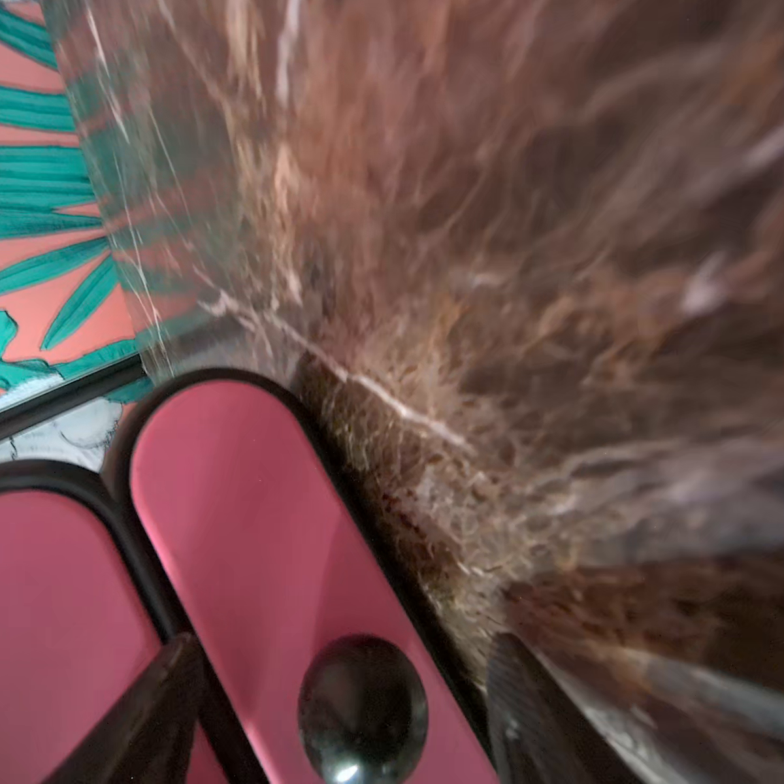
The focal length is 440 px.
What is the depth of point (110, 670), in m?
0.109
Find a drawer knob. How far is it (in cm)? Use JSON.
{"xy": [361, 706], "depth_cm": 9.6}
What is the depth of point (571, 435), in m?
0.063
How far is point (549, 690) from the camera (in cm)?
7.5
